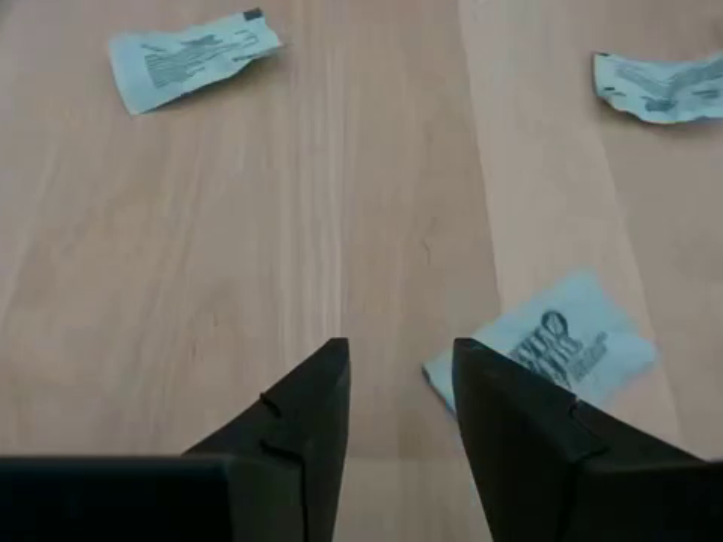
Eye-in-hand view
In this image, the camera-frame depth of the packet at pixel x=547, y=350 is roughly 14.1 centimeters.
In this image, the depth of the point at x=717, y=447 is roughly 13.3 centimeters.
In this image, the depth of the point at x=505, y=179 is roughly 16.8 centimeters.
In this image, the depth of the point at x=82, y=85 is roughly 17.1 centimeters.
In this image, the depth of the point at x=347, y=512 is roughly 11.8 centimeters.
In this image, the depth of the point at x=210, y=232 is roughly 14.9 centimeters.
